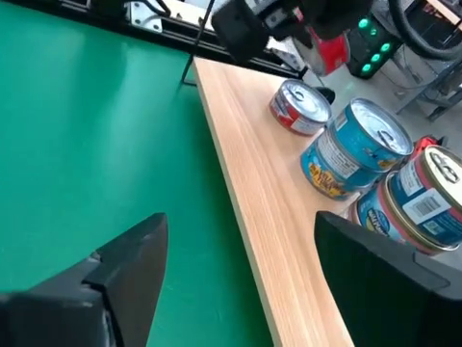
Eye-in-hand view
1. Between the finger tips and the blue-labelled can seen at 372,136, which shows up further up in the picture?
The blue-labelled can seen at 372,136
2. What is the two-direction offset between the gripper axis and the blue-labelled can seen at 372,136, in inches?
Right 6.1 inches, down 0.9 inches
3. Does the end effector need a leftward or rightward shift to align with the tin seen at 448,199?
Right
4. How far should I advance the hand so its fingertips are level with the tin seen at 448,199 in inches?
5.1 inches
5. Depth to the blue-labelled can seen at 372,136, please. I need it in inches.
12.6 inches
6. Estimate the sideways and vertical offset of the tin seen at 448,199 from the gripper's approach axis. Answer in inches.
Right 7.0 inches, down 2.0 inches
